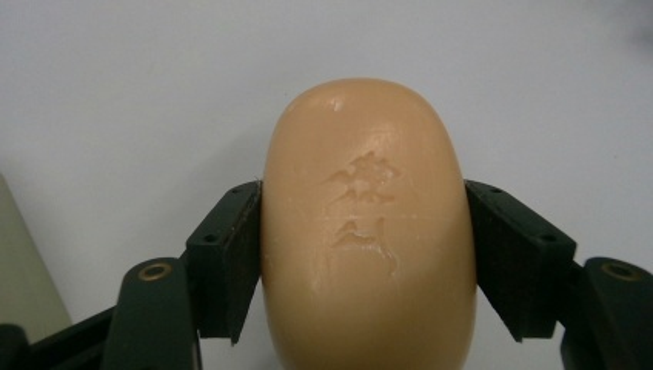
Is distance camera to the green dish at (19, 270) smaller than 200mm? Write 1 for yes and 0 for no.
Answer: 1
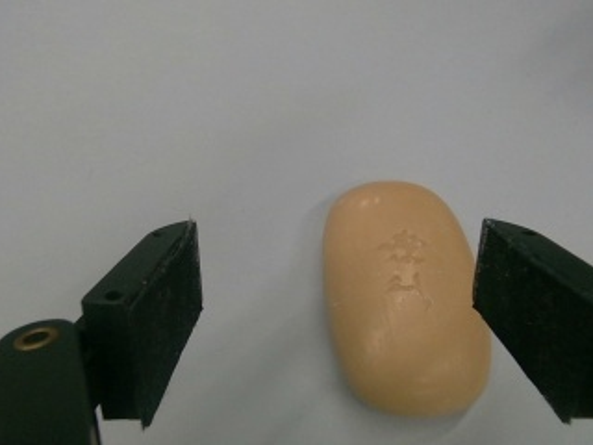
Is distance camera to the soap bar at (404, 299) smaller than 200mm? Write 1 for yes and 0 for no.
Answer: 1
